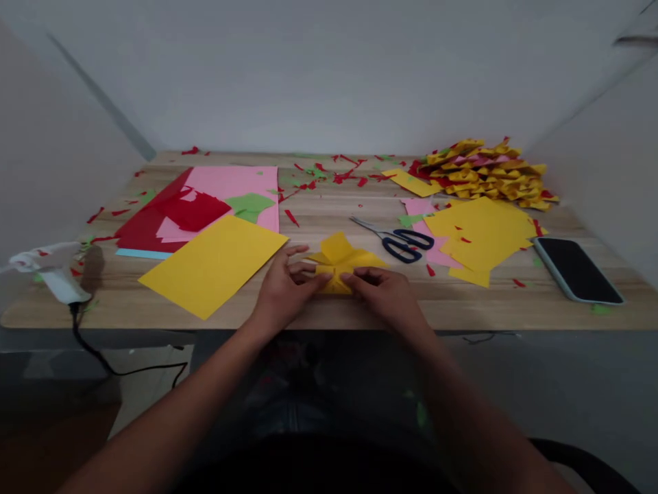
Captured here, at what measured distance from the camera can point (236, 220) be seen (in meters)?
0.41

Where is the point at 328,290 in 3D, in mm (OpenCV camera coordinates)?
(-1, 78, 291)

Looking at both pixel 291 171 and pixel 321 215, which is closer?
pixel 321 215

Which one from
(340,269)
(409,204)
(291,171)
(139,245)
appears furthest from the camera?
(291,171)

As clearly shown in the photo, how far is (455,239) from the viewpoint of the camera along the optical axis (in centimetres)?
42.6

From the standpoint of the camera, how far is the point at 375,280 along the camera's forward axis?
29.3 cm

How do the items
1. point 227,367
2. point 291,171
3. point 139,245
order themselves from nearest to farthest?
point 227,367
point 139,245
point 291,171

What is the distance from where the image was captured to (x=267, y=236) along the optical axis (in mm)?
381

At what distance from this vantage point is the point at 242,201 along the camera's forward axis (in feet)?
1.44

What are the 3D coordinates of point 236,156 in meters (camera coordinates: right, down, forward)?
(-0.255, -0.332, 0.567)

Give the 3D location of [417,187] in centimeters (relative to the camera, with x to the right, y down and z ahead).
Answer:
(21.1, -19.0, 53.1)

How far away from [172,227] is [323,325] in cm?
35.4

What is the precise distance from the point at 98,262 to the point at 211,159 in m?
0.41

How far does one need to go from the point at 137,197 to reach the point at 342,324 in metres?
0.55

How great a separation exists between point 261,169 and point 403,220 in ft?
1.26

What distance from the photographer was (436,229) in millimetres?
439

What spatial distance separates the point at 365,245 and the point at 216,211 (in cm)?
30.6

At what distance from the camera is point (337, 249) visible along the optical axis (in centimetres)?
26.9

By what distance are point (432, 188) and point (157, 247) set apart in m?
0.61

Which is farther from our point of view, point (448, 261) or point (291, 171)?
point (291, 171)

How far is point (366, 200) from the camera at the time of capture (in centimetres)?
48.6

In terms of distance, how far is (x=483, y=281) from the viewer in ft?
1.23

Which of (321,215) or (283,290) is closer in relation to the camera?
(283,290)
